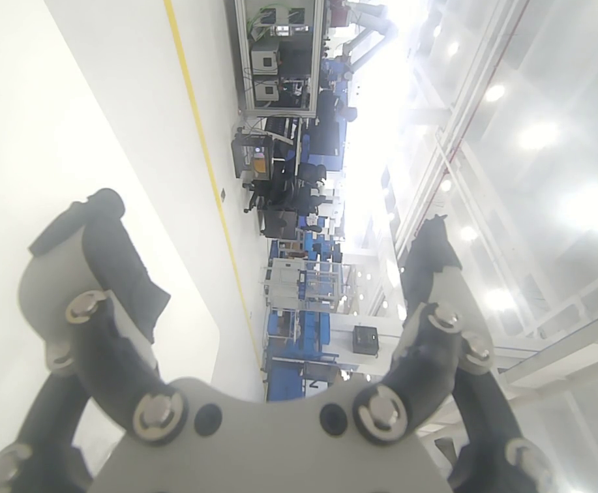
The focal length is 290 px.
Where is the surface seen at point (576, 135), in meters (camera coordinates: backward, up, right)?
(-2.445, 0.929, 2.243)

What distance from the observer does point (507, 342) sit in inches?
133.06

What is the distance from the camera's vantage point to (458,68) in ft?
11.630

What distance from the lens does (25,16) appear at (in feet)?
0.701

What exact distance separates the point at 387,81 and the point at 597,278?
11.209ft

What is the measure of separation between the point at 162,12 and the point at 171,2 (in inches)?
5.24

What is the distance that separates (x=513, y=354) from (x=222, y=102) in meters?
3.876

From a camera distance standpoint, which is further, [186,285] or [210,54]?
[210,54]

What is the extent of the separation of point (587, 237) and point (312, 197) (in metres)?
2.808

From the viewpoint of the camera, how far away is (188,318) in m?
0.657

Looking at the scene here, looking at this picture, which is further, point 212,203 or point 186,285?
point 212,203

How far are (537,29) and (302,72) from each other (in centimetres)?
220.1

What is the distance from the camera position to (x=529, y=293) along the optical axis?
314.7 centimetres

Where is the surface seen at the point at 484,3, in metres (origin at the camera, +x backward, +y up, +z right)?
(-3.095, 2.730, 2.064)

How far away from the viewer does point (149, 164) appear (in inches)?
59.06

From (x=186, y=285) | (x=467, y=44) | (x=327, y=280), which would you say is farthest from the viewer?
(x=327, y=280)

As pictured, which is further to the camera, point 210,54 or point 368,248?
point 368,248

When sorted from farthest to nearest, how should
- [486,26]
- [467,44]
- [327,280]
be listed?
[327,280] → [467,44] → [486,26]

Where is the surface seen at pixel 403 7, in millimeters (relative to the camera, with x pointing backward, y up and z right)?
(-3950, 3495, 1507)

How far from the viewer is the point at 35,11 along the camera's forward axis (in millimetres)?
220

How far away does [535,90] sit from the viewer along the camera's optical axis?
2.750 metres

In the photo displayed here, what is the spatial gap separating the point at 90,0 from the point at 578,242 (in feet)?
11.666

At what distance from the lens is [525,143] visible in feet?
9.562
